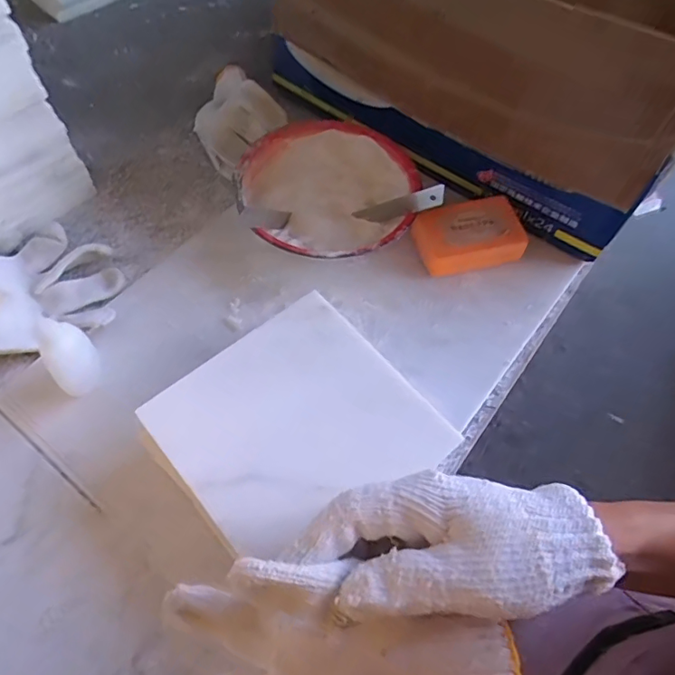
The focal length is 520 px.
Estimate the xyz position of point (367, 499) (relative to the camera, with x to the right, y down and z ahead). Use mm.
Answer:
(14, 76, 247)

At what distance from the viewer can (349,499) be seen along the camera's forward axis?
251 millimetres

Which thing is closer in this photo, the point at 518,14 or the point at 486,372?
the point at 518,14

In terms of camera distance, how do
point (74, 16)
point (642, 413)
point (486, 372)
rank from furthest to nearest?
point (642, 413) > point (74, 16) > point (486, 372)

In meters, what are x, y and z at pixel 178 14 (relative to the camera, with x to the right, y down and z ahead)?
(-0.207, -0.421, 0.682)

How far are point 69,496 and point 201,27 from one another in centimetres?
59.0

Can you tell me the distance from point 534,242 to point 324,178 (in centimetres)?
21.1

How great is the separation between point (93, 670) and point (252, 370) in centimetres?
21.2

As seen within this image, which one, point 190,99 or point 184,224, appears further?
point 190,99

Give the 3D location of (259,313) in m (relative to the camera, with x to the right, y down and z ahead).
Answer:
(-0.069, -0.021, 0.459)

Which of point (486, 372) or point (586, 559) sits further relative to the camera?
point (486, 372)

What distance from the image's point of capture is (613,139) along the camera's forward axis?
396 millimetres

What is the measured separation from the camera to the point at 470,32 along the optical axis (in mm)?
399

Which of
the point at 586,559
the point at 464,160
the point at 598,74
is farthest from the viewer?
the point at 464,160

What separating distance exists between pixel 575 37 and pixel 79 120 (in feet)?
1.675

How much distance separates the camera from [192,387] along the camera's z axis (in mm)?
354

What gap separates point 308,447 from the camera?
34.3cm

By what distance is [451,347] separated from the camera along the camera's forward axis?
0.457m

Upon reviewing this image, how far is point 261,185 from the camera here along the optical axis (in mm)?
481

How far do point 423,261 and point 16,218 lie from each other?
0.379 metres

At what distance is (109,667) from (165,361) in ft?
0.706

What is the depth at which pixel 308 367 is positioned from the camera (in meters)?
0.363

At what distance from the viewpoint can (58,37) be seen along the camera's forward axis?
0.661m
